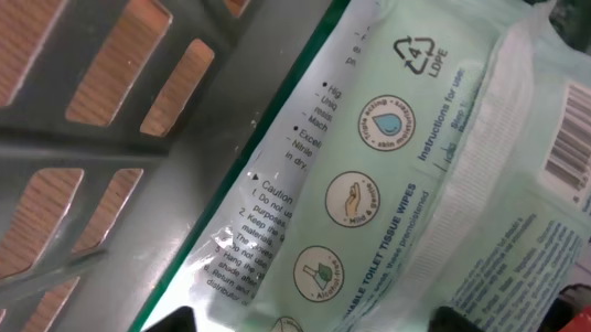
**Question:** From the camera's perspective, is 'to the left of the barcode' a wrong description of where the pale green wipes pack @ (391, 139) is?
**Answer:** no

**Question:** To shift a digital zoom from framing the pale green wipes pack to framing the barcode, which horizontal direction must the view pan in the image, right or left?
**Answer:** right

